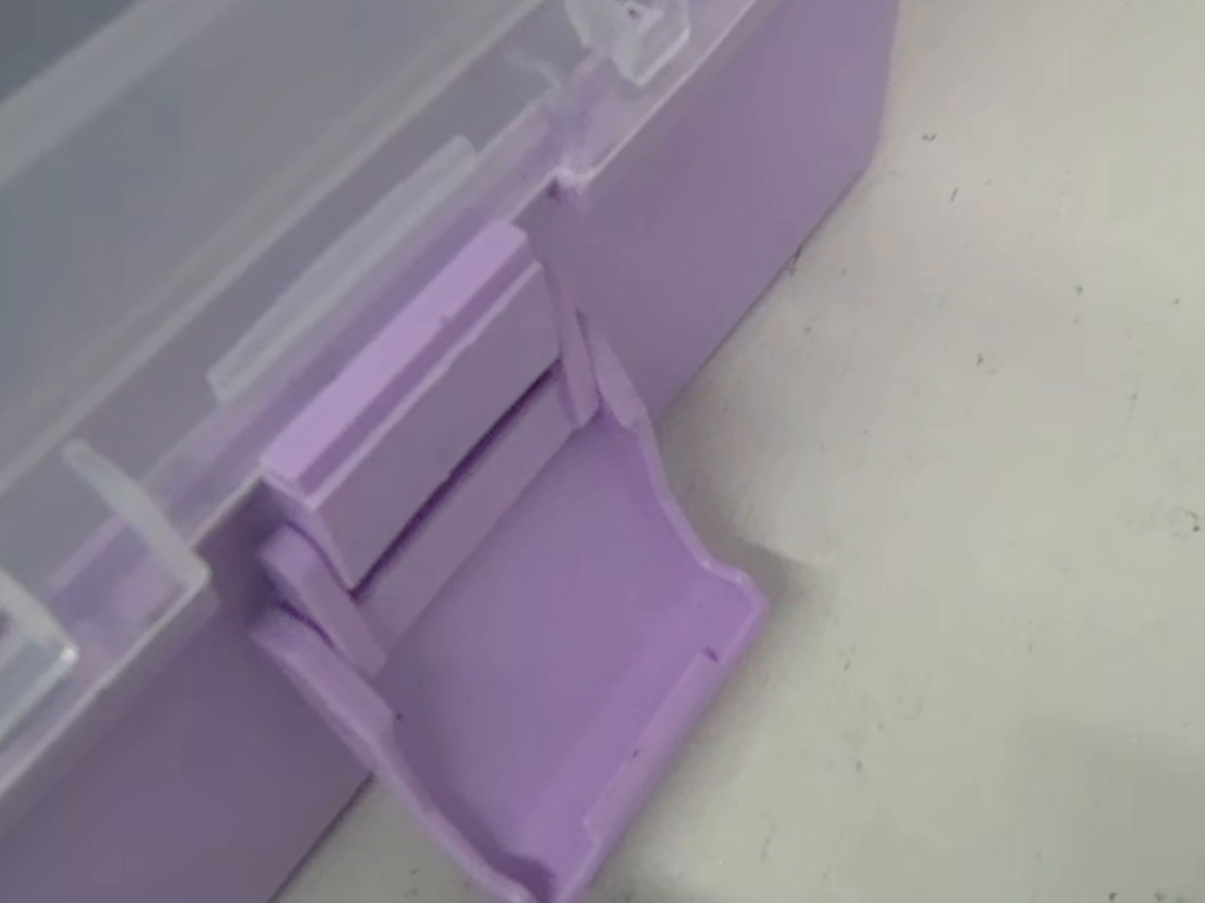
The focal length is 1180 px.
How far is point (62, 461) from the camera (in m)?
0.100
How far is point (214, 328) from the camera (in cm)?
10.8
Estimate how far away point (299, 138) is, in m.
0.123
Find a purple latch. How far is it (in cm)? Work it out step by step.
Position in the image: (503, 623)
Endpoints: (348, 745), (653, 444)
Size in pixels = sqrt((653 - 348)**2 + (745 - 444)**2) = 429 px
Physical size ~ 5.0 cm
Depth = focal length * physical size / size in pixels = 1180 * 5.0 / 429 = 13.8 cm
